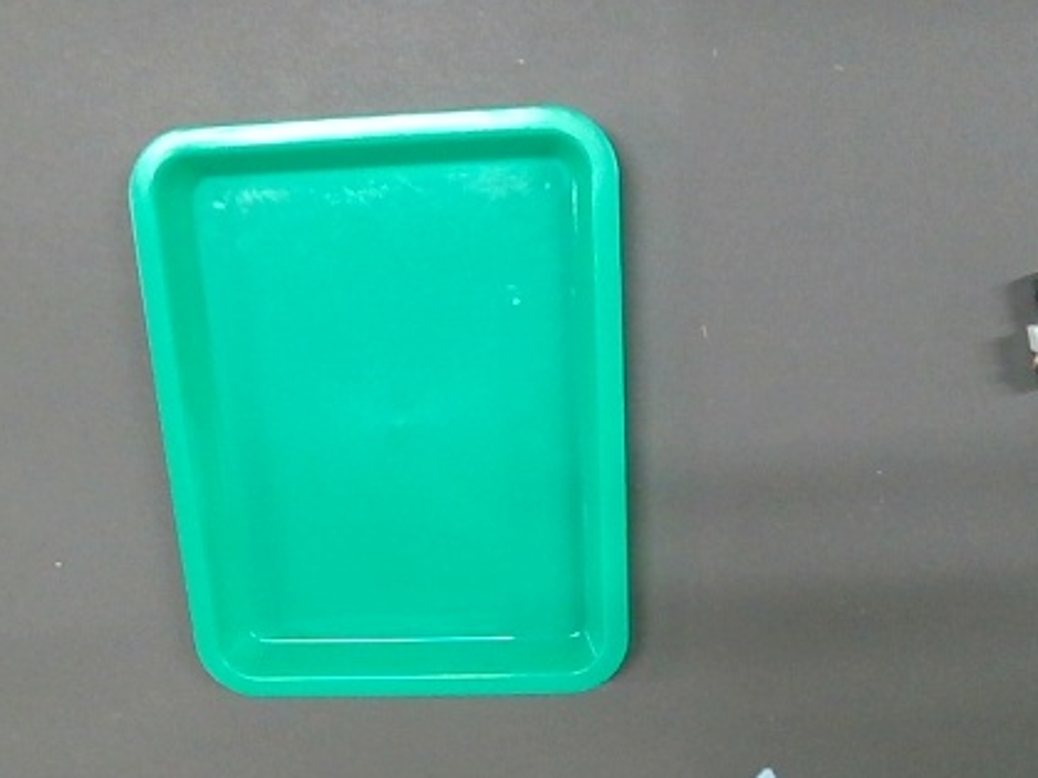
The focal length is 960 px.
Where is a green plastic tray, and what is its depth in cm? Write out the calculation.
Position in the image: (380, 296)
Edge pixels: (373, 118), (387, 696)
Span in the image = sqrt((387 - 373)^2 + (696 - 118)^2) = 578 px
Real span: about 33.1 cm
Distance from the camera = focal length * real span / span in the image = 960 * 33.1 / 578 = 55.0 cm
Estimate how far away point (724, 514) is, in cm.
56.7
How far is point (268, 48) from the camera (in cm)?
52.0
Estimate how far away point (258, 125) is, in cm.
51.8
